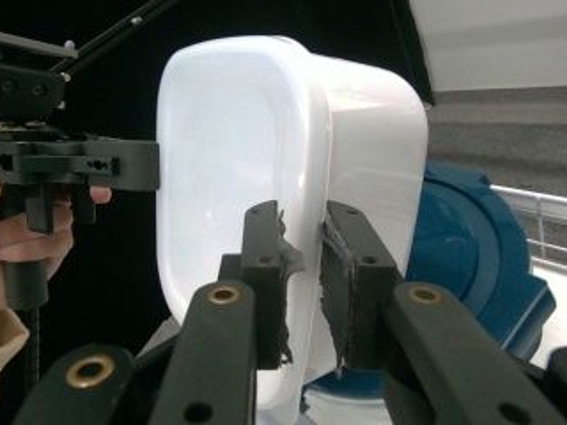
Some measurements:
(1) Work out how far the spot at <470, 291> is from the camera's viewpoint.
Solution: approx. 172 mm
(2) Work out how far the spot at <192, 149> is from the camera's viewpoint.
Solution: approx. 169 mm
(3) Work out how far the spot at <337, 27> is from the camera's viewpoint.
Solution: approx. 1347 mm
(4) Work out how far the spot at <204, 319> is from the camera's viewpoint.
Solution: approx. 62 mm
